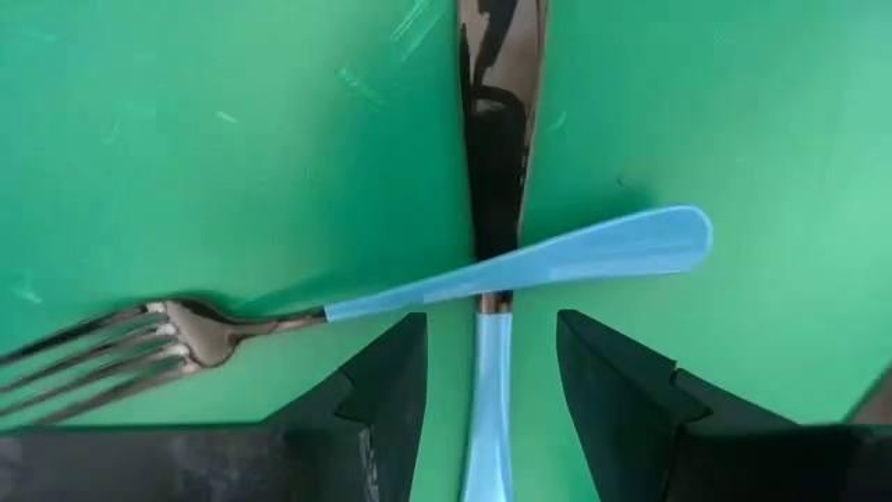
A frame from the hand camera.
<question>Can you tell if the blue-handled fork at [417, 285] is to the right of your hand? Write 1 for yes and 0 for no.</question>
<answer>0</answer>
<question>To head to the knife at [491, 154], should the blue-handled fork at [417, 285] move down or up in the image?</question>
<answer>Up.</answer>
